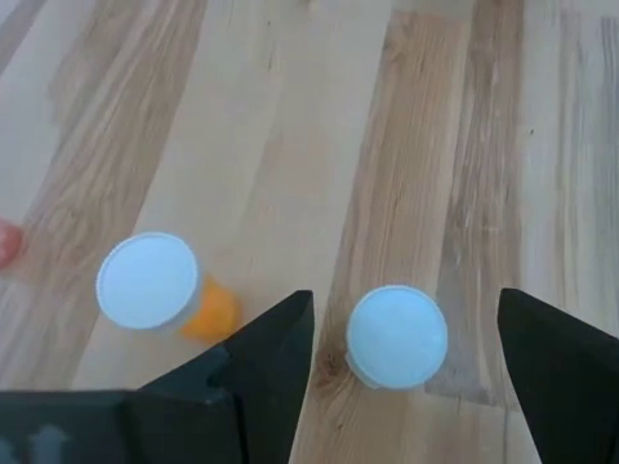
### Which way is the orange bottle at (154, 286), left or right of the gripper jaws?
left

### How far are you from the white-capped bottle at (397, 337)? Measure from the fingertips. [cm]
roughly 0.8 cm

